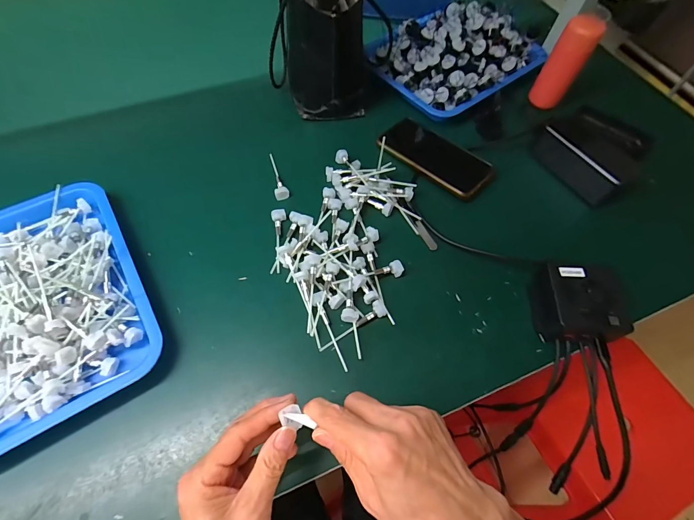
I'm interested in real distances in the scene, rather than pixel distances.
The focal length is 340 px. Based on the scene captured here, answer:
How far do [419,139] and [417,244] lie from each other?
204mm

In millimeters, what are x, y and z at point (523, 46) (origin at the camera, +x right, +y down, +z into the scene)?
(301, -365, 604)

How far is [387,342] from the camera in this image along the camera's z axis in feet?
1.233

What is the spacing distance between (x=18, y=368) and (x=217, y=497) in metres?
0.263

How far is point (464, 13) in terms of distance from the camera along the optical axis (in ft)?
1.857

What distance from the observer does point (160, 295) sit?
0.390 metres

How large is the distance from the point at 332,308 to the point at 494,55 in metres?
0.490

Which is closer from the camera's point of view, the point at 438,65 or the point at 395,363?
the point at 395,363

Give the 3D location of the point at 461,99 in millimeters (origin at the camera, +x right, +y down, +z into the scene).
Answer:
(176, -246, 539)

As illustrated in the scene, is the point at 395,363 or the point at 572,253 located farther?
the point at 572,253

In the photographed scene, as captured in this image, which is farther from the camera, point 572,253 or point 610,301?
point 572,253

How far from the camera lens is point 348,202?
457 millimetres

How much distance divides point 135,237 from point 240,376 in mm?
234

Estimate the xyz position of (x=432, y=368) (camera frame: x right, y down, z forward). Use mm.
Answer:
(91, 118, 365)

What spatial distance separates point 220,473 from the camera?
225 mm

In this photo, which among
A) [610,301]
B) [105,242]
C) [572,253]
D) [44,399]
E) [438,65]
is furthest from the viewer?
[438,65]

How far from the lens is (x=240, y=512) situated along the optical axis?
0.703ft

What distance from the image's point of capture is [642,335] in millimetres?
1366

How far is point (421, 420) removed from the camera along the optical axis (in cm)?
22.7

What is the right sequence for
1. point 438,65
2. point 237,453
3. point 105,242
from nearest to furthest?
point 237,453 < point 105,242 < point 438,65

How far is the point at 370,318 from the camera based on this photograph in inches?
14.92

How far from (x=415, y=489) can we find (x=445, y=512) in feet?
0.072

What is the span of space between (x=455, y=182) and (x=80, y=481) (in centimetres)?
58.2
